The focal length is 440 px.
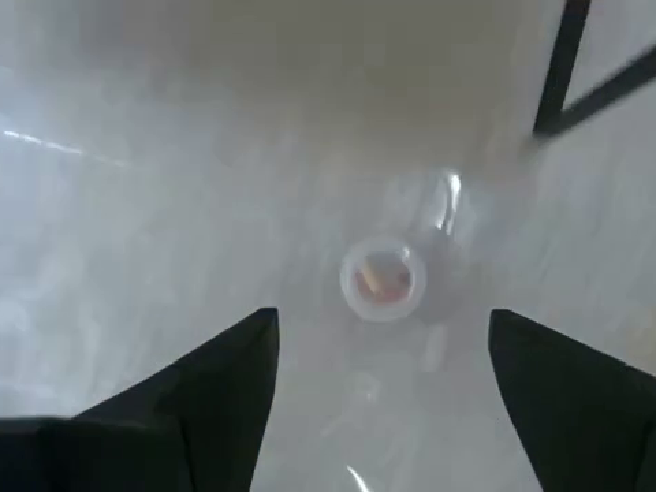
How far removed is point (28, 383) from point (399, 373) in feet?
0.669

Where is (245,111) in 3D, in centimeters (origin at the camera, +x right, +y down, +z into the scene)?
(-4.3, -7.1, 23.4)

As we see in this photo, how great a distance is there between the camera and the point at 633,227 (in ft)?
0.722

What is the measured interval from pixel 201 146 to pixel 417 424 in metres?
0.186

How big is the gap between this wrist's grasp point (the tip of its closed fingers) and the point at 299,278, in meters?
0.128

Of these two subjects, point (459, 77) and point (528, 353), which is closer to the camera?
point (528, 353)

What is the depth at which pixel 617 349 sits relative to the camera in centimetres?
22.2

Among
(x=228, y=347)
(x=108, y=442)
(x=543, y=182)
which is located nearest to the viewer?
(x=108, y=442)

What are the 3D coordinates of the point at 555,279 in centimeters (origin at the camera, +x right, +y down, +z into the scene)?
(11.8, 1.7, 22.4)

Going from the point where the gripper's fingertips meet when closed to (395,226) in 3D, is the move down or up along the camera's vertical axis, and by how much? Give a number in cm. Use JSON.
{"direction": "up", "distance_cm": 3.0}

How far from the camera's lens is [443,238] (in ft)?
0.748

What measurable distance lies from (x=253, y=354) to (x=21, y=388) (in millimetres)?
232

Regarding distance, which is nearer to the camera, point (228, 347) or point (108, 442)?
point (108, 442)

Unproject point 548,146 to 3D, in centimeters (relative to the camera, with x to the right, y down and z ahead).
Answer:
(11.4, -5.1, 22.3)

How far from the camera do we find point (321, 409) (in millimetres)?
235

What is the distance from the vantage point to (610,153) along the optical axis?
0.221 meters

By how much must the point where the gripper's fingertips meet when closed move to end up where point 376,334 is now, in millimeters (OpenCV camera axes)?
(11, 26, 123)

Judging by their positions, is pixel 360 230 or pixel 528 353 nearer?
pixel 528 353

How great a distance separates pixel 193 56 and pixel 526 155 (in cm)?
18.1

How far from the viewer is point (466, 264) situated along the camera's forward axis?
0.227m

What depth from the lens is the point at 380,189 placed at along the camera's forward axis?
23.0 centimetres

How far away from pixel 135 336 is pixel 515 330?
0.211 m

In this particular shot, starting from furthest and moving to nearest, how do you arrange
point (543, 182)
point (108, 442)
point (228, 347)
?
point (543, 182) → point (228, 347) → point (108, 442)

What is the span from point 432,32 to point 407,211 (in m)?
0.093

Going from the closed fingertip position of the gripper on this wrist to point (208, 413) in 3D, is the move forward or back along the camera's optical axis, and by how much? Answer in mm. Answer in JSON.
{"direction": "back", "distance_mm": 43}

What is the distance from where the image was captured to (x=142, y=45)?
0.778 feet

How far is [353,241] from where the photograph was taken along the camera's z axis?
0.232m
